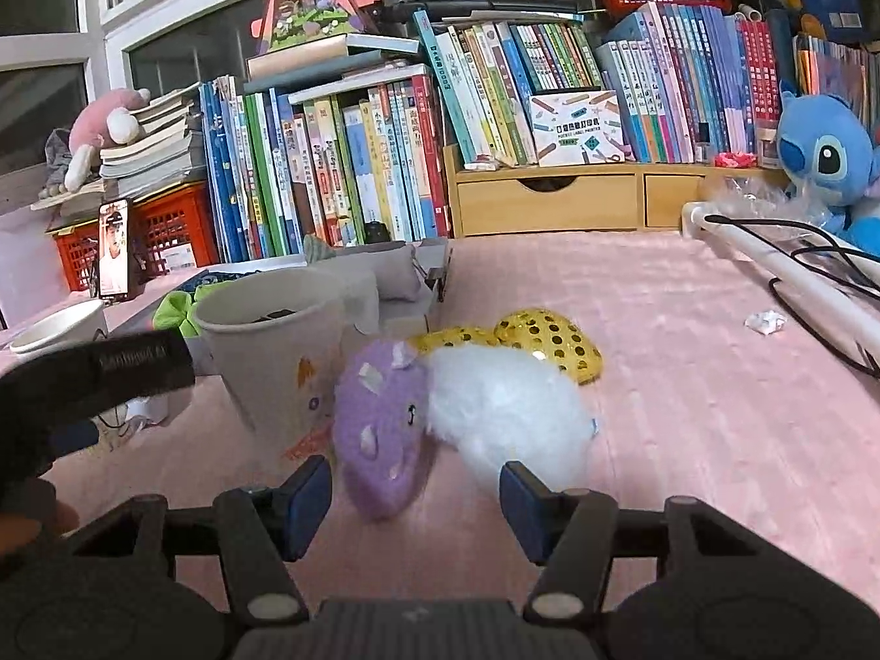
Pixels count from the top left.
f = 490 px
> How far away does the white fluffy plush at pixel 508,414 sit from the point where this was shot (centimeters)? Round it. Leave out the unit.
19
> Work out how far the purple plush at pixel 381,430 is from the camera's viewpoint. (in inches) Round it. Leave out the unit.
7
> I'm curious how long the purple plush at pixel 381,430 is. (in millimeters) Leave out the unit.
75
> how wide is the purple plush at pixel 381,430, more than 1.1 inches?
yes
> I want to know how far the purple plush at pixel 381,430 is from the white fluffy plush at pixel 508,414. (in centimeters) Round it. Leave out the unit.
5
